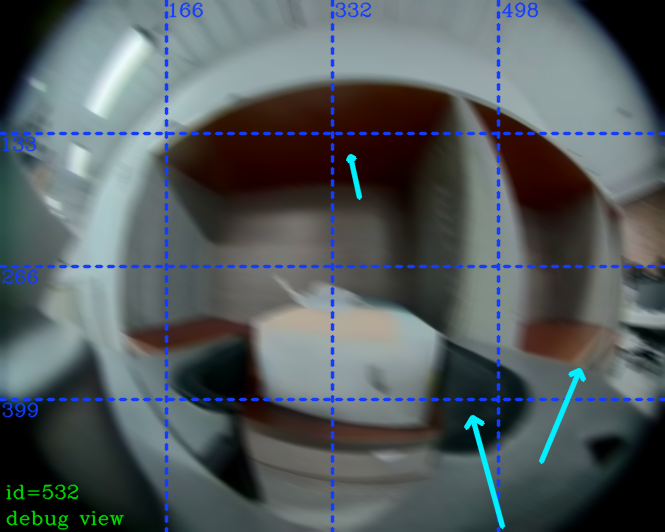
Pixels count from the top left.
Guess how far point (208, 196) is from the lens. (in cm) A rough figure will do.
about 20 centimetres
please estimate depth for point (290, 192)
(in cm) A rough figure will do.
about 21 centimetres
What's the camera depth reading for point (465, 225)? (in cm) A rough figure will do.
about 8 centimetres
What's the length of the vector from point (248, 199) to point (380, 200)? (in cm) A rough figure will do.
about 20 centimetres
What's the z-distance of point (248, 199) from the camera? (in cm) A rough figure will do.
about 22 centimetres
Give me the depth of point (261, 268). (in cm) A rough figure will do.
about 21 centimetres
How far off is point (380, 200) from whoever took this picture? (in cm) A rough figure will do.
about 20 centimetres
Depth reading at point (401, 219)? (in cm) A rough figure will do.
about 19 centimetres
